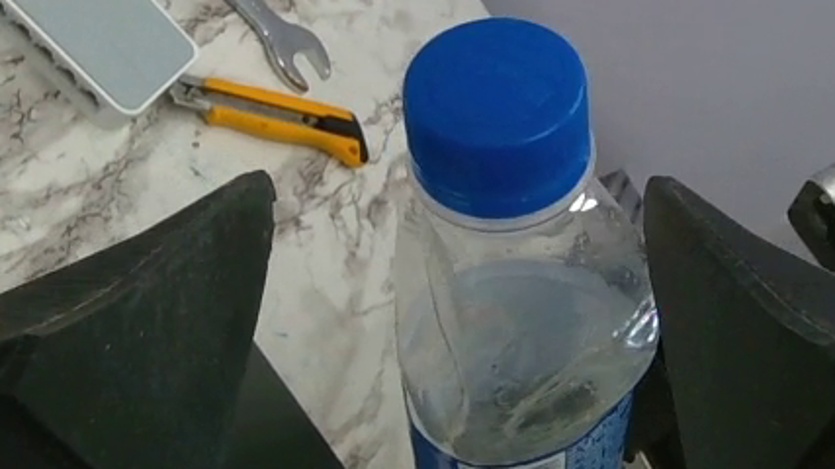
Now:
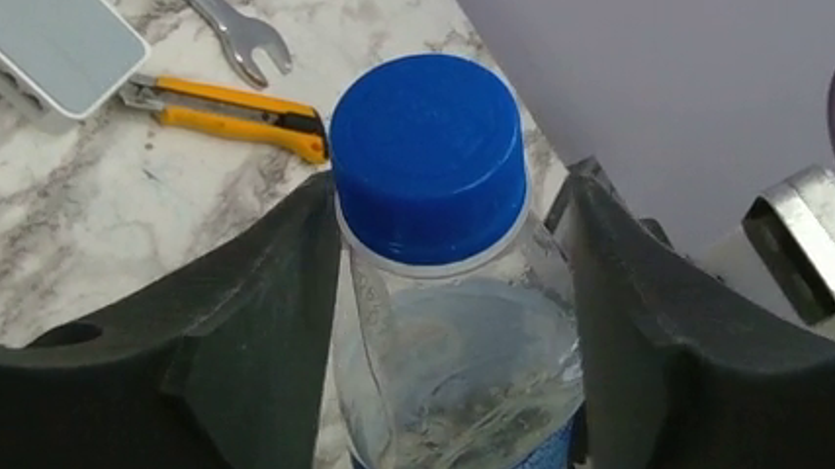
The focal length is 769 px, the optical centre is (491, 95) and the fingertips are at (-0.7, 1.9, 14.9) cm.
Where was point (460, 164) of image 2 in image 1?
[531, 114]
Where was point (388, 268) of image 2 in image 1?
[457, 222]
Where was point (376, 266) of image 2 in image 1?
[445, 220]
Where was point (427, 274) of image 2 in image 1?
[496, 228]
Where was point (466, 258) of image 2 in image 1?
[535, 212]
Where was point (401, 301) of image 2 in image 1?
[467, 260]
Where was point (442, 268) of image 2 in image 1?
[511, 222]
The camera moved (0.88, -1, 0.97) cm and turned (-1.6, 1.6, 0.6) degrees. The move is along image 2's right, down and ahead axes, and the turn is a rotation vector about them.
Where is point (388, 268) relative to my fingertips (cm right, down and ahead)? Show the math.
Same point in image 1: (457, 222)
Lens distortion: small
With the camera's turn undone = (457, 222) rotated by (1.6, -1.6, -0.6) degrees = (437, 201)
Parallax in y = 201 − 268 = -67 px
Pixels from centre = 201 − 95 = 106 px
Depth = (focal length × move down − pixels from centre × move ahead) / parallax = (769 × (-1) − 106 × 0.97) / (-67) = (-769 − 102.82) / (-67) = -871.82 / (-67) = 13.0 cm
Right of the camera = (x − centre x) × depth / focal length = (388 − 491) × 13.0 / 769 = -1.7 cm
Down from the camera = (y − centre y) × depth / focal length = (268 − 95) × 13.0 / 769 = 2.9 cm
Offset = (right, down, depth) − fingertips = (-1.7, 2.9, 13.0) − (-0.7, 1.9, 14.9) = (-1.0, 1.0, -1.9) cm
Between the fingers? yes
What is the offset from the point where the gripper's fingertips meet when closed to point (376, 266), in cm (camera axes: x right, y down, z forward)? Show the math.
Same point in image 1: (445, 220)
Lens distortion: small
With the camera's turn undone = (445, 220) rotated by (1.6, -1.6, -0.6) degrees = (425, 199)
Parallax in y = 199 − 266 = -67 px
Pixels from centre = 199 − 95 = 104 px
Depth = (focal length × move down − pixels from centre × move ahead) / parallax = (769 × (-1) − 104 × 0.97) / (-67) = (-769 − 100.88) / (-67) = -869.88 / (-67) = 13.0 cm
Right of the camera = (x − centre x) × depth / focal length = (376 − 491) × 13.0 / 769 = -1.9 cm
Down from the camera = (y − centre y) × depth / focal length = (266 − 95) × 13.0 / 769 = 2.9 cm
Offset = (right, down, depth) − fingertips = (-1.9, 2.9, 13.0) − (-0.7, 1.9, 14.9) = (-1.2, 1.0, -1.9) cm
Between the fingers? yes
